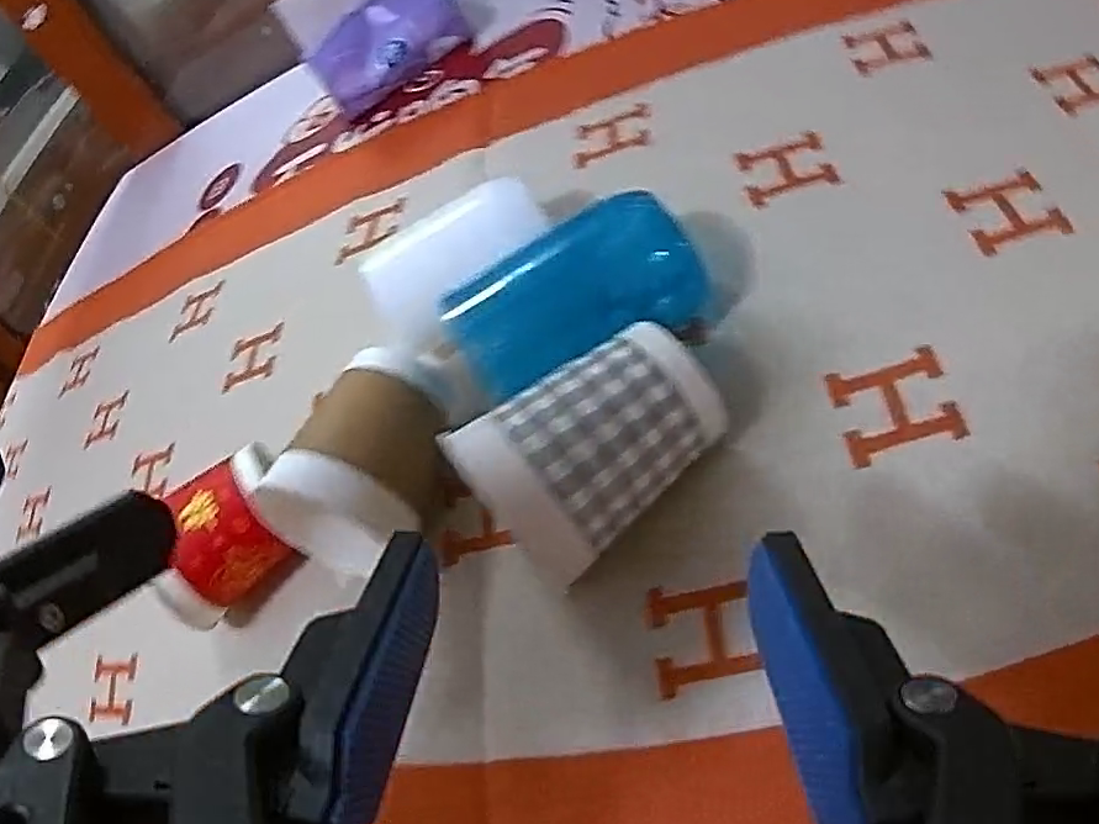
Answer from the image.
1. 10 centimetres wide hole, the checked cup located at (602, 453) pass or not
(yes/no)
yes
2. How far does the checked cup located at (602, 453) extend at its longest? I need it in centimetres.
8.8 centimetres
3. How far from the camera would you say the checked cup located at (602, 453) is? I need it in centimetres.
24.8 centimetres
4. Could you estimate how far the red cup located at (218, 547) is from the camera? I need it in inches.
12.0 inches
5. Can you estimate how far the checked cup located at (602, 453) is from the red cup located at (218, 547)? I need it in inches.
7.4 inches
